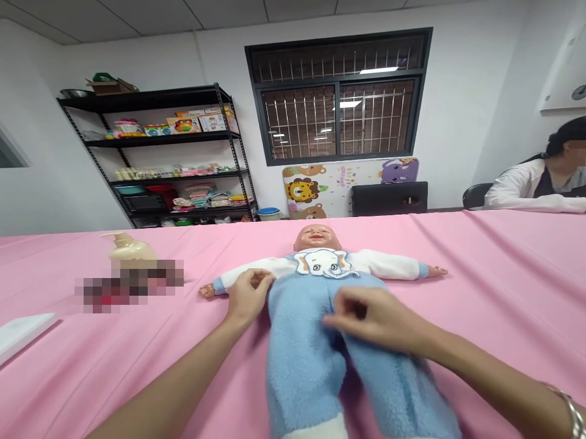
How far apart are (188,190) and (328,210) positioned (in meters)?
1.780

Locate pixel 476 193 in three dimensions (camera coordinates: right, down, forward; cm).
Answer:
(115.3, -21.7, 118.8)

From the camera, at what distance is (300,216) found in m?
2.413

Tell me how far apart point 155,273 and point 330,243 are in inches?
15.98

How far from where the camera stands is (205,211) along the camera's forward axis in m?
2.445

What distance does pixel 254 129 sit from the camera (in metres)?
2.060

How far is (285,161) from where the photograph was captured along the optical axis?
7.234ft

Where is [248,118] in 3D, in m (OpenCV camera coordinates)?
(-0.449, -1.371, 2.005)

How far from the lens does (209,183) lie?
2.376 meters

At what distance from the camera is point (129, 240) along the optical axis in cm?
44.4

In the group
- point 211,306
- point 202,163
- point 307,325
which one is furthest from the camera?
point 202,163

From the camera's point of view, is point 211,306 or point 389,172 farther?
point 389,172

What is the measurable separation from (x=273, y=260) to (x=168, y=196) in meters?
2.579

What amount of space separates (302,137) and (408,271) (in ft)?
8.232

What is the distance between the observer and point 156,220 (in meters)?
2.710

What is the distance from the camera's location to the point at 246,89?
1.893 metres

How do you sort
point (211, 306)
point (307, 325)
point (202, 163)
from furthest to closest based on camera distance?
point (202, 163) > point (211, 306) > point (307, 325)

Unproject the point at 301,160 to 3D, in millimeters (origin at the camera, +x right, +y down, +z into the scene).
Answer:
(104, -915, 2250)

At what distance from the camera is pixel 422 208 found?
2.472 metres

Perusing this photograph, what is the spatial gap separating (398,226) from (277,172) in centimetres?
177.7

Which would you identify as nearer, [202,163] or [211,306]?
[211,306]

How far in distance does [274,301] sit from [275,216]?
210.0 cm
